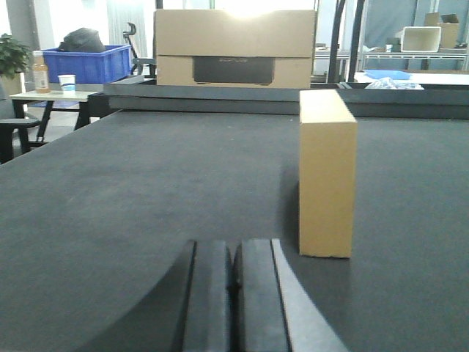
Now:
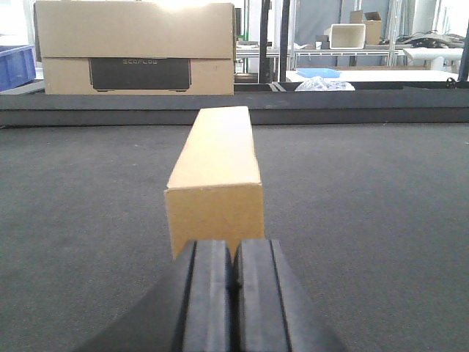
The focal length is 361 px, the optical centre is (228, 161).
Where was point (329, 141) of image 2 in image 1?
[396, 131]
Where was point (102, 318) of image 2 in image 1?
[236, 218]
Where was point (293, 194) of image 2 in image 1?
[363, 165]
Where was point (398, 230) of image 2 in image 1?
[449, 192]
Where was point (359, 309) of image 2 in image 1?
[412, 229]
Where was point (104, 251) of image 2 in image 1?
[227, 187]
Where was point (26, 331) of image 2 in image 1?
[192, 220]
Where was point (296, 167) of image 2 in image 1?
[366, 148]
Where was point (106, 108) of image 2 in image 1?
[203, 98]
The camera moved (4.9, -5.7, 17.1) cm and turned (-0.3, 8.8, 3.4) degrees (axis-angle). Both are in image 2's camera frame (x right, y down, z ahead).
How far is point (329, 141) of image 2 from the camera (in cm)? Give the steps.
Match in image 1: (396, 131)
Lens distortion: small
With the camera's turn undone = (396, 131) rotated by (0.3, -8.8, -3.4) degrees = (331, 123)
Parallax in y = 123 - 141 = -18 px
Pixels from centre = 123 - 161 = -38 px
Depth = (focal length × move down - pixels from centre × move ahead) / parallax = (361 × (-5.7) - (-38) × 17.1) / (-18) = (-2057.7 - (-649.8)) / (-18) = -1407.9 / (-18) = 78.2 cm
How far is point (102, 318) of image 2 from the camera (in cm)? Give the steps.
Match in image 1: (236, 218)
Lens distortion: small
With the camera's turn undone = (236, 218) rotated by (0.3, -8.8, -3.4) degrees = (184, 218)
Parallax in y = 218 - 318 = -100 px
Pixels from centre = 218 - 161 = 57 px
Depth = (focal length × move down - pixels from centre × move ahead) / parallax = (361 × (-5.7) - 57 × 17.1) / (-100) = (-2057.7 - 974.7) / (-100) = -3032.4 / (-100) = 30.3 cm
